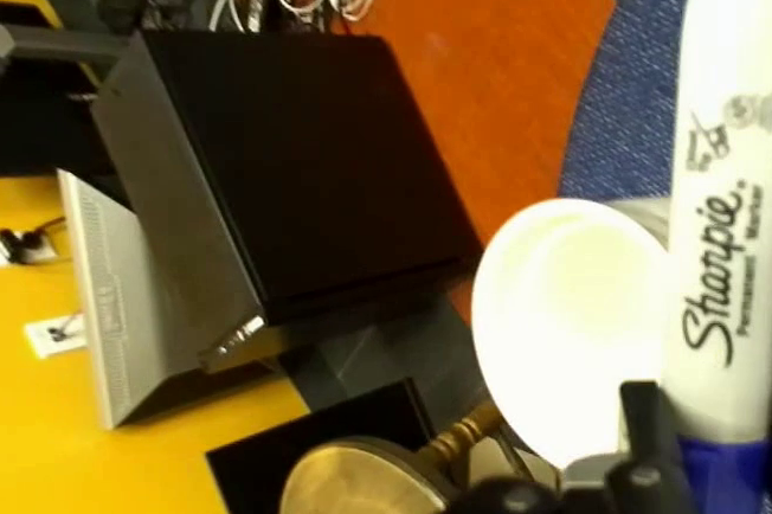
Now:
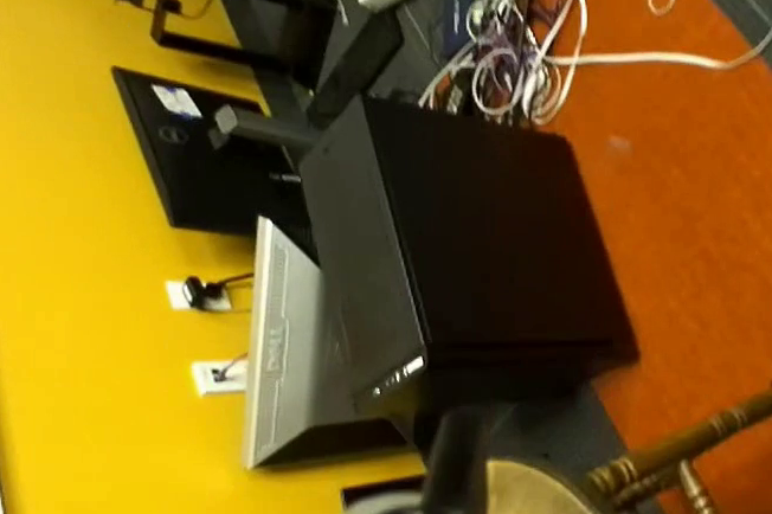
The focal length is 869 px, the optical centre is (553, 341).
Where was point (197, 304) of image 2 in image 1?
[16, 259]
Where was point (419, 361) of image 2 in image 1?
[259, 320]
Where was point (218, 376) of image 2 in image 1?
[56, 334]
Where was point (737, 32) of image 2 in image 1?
out of view
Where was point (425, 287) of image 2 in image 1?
[251, 242]
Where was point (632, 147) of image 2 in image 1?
[453, 46]
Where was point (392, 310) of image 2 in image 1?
[222, 269]
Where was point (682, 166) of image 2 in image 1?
[505, 67]
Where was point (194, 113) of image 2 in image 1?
out of view
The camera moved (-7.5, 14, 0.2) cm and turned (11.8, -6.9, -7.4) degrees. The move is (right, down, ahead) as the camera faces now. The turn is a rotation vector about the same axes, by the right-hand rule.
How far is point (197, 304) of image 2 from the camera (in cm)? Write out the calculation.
Match in image 1: (16, 259)
Lens distortion: small
Without the rotation = (16, 259) rotated by (-11.8, 6.9, 7.4) degrees = (156, 380)
Parallax in y = 380 - 304 = 76 px
Pixels from centre = 380 - 341 = 39 px
Depth = (focal length * move down - pixels from centre * move ahead) / parallax = (869 * 14 - 39 * 0.2) / 76 = (12166 - 7.8) / 76 = 12158.2 / 76 = 160.0 cm
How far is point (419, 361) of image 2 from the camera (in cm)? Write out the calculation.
Match in image 1: (259, 320)
Lens distortion: small
Without the rotation = (259, 320) rotated by (-11.8, 6.9, 7.4) degrees = (362, 468)
Parallax in y = 468 - 361 = 107 px
Pixels from centre = 468 - 341 = 127 px
Depth = (focal length * move down - pixels from centre * move ahead) / parallax = (869 * 14 - 127 * 0.2) / 107 = (12166 - 25.4) / 107 = 12140.6 / 107 = 113.5 cm
